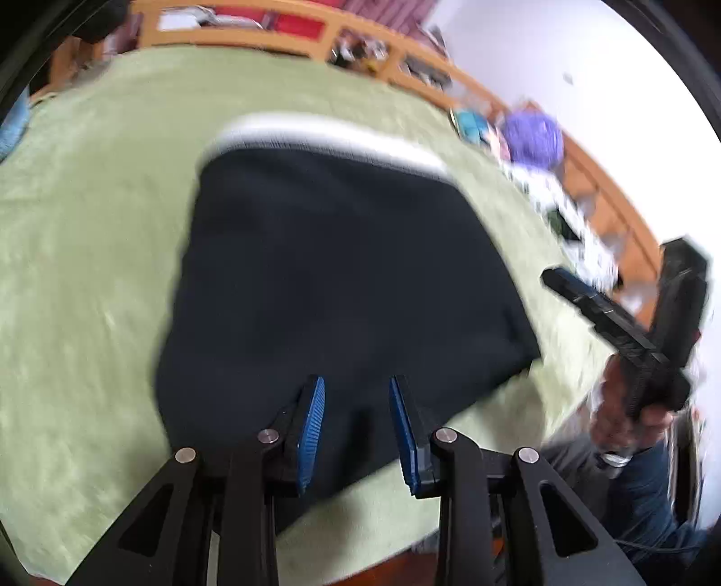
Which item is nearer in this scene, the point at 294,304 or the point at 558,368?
the point at 294,304

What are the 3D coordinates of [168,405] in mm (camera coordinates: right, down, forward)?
(-98, 48, 115)

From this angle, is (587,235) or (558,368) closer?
(558,368)

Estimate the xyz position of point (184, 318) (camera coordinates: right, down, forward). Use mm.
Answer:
(-95, 3, 134)

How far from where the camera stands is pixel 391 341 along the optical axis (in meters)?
0.18

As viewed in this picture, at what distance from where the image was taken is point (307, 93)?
51.1cm

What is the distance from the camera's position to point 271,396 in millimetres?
128

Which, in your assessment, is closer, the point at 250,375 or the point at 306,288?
the point at 250,375

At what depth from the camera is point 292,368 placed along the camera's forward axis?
0.459 feet

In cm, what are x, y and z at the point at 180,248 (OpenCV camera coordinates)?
(-15.4, -5.8, 20.4)

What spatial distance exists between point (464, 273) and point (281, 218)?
167mm

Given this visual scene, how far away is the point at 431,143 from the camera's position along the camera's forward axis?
64.9 cm

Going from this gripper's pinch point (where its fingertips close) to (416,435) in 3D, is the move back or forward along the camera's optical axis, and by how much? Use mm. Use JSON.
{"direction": "back", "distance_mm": 55}

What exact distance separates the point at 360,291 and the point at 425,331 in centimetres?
5.8

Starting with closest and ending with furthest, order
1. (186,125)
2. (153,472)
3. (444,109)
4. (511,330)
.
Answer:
(153,472), (511,330), (186,125), (444,109)

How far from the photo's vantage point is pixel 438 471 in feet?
0.21

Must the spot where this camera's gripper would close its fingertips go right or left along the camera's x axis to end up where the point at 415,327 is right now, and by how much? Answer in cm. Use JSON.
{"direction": "right", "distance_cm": 4.2}

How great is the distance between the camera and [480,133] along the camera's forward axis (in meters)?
0.88

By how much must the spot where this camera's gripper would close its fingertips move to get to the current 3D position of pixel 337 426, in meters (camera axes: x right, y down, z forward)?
(-0.010, 0.026, 0.011)

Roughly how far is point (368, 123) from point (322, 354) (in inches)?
23.52

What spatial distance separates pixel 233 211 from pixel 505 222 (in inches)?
24.32

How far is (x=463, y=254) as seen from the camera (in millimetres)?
250

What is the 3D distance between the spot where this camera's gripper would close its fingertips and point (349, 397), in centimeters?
2.4

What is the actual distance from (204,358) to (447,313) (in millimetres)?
178

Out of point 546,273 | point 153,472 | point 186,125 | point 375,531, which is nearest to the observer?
point 153,472

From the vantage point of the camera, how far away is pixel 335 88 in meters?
0.60

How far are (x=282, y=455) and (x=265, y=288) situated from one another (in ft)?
0.34
